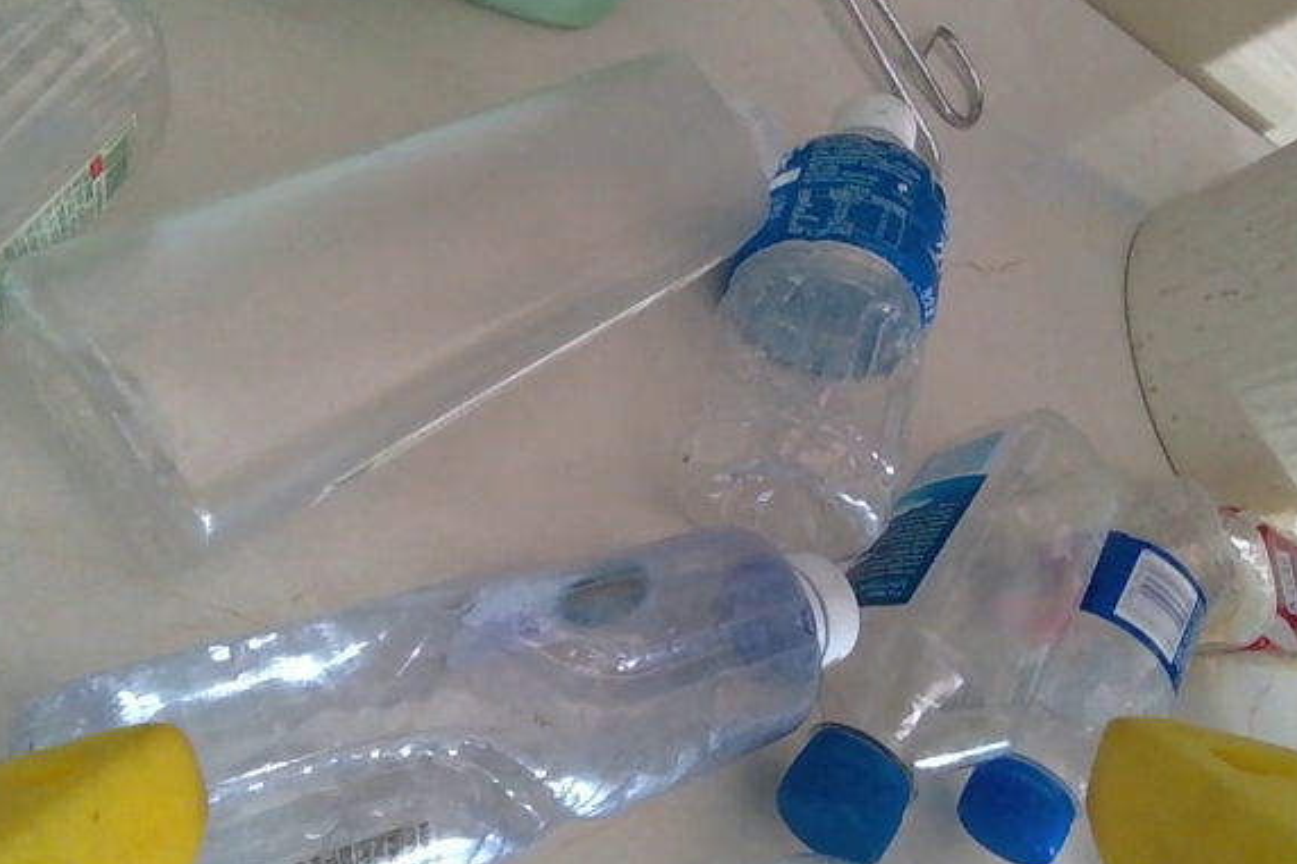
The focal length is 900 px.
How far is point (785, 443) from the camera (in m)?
0.22
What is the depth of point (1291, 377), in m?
0.39
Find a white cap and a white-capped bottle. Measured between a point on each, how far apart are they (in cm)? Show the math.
White cap: pixel (833, 597), depth ≈ 23.1 cm
White-capped bottle: pixel (826, 311), depth ≈ 23.8 cm
Difference across the image ≈ 7.5 cm
Depth difference = 23.8 − 23.1 = 0.7 cm
Straight-line distance = √(difference across the image² + depth difference²) = √(7.5² + 0.7²) = 7.5 cm
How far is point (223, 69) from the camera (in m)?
0.22
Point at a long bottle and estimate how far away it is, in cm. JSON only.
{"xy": [388, 744], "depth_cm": 15.0}
